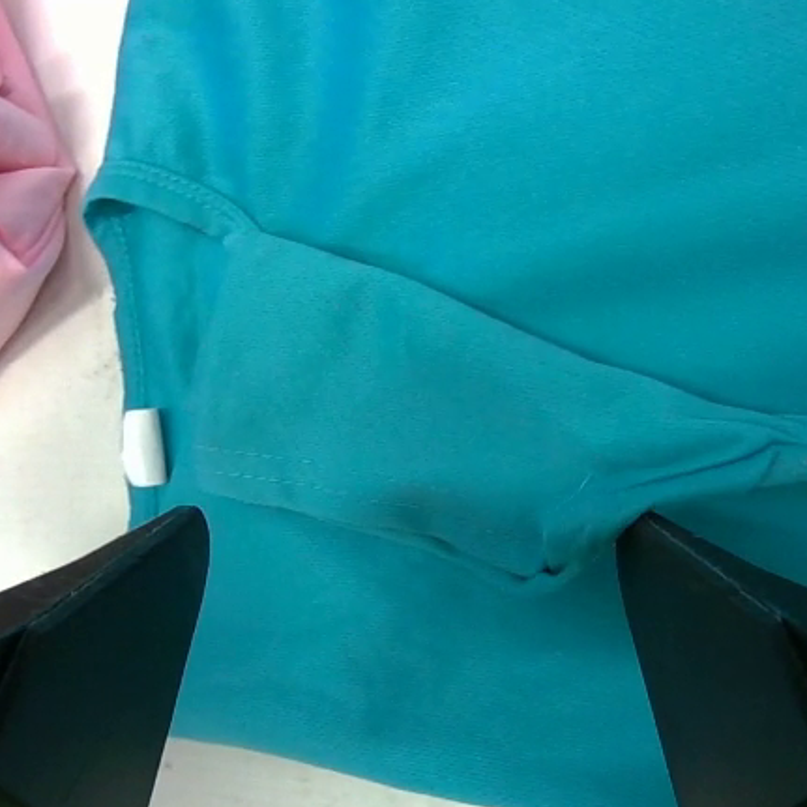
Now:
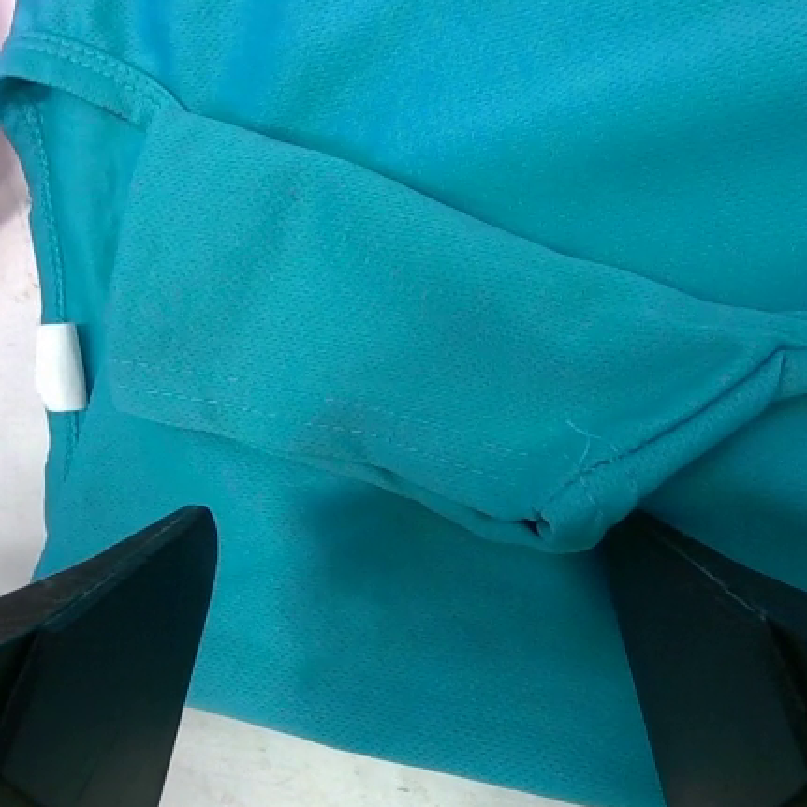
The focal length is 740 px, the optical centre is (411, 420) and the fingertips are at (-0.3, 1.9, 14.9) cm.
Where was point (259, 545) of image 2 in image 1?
[328, 608]
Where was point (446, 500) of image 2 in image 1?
[489, 566]
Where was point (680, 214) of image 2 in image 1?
[689, 327]
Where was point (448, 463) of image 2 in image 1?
[493, 534]
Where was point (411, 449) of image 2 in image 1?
[461, 522]
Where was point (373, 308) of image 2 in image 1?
[427, 401]
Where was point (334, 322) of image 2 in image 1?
[393, 413]
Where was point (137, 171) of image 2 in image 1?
[223, 284]
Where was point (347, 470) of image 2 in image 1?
[405, 540]
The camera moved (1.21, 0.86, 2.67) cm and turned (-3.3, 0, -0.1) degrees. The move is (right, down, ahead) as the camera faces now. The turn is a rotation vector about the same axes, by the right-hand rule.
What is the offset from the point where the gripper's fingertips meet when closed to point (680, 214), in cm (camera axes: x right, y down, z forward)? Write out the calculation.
Same point in image 1: (689, 327)
Lens distortion: small
Corrected for the turn = (689, 327) rotated by (3.3, 0, 0.1) degrees = (692, 284)
Disparity in y = 284 - 214 = 70 px
Pixels from centre = 284 - 420 = -136 px
Depth = (focal length · move down - pixels from centre · move ahead) / disparity = (740 · 0.86 - (-136) · 2.67) / 70 = (636.4 - (-363.12)) / 70 = 999.52 / 70 = 14.3 cm
Right of the camera = (x - centre x) · depth / focal length = (680 - 411) · 14.3 / 740 = 5.2 cm
Down from the camera = (y - centre y) · depth / focal length = (214 - 420) · 14.3 / 740 = -4.0 cm
Offset = (right, down, depth) - fingertips = (5.2, -4.0, 14.3) - (-0.3, 1.9, 14.9) = (5.5, -5.9, -0.6) cm
Between the fingers? no
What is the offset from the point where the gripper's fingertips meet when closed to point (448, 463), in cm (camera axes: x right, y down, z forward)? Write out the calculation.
Same point in image 1: (493, 534)
Lens distortion: small
Corrected for the turn = (493, 534) rotated by (3.3, 0, 0.1) degrees = (492, 491)
Disparity in x = 492 - 448 = 44 px
Pixels from centre = 492 - 411 = 81 px
Depth = (focal length · move right - pixels from centre · move ahead) / disparity = (740 · 1.21 - 81 · 2.67) / 44 = (895.4 - 216.27) / 44 = 679.13 / 44 = 15.4 cm
Right of the camera = (x - centre x) · depth / focal length = (448 - 411) · 15.4 / 740 = 0.8 cm
Down from the camera = (y - centre y) · depth / focal length = (463 - 420) · 15.4 / 740 = 0.9 cm
Offset = (right, down, depth) - fingertips = (0.8, 0.9, 15.4) - (-0.3, 1.9, 14.9) = (1.1, -1.0, 0.5) cm
Between the fingers? maybe
